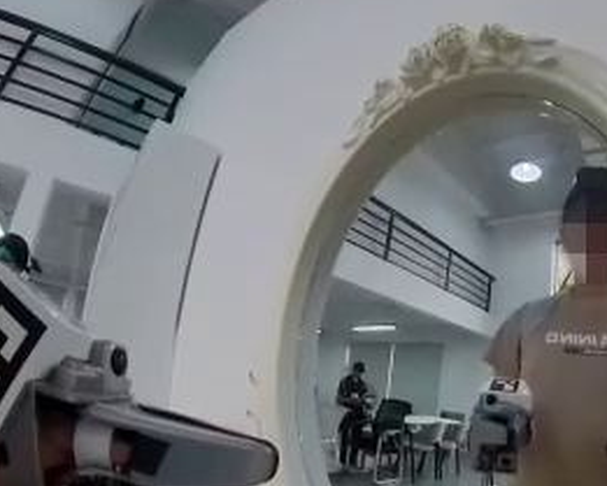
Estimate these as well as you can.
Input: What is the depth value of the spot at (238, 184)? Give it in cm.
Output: 100.1 centimetres
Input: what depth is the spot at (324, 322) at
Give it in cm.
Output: 50.7 centimetres
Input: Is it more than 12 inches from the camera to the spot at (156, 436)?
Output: no
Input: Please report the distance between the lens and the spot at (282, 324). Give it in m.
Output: 0.503 metres
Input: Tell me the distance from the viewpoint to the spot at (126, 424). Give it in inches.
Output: 6.3 inches
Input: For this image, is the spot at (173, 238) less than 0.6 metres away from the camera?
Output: no
